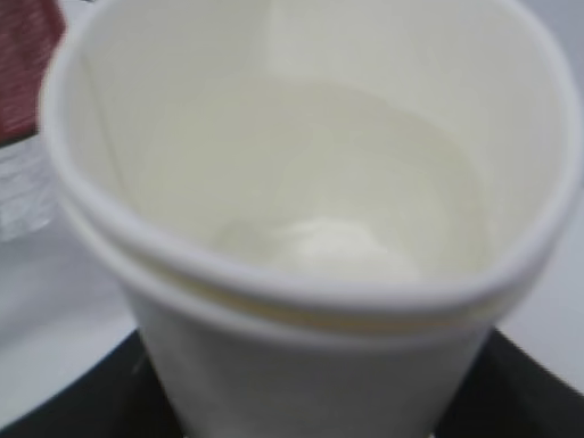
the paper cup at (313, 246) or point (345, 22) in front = point (345, 22)
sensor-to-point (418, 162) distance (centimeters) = 12
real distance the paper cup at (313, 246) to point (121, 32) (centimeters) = 7
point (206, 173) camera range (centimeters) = 12
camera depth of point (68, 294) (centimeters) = 27
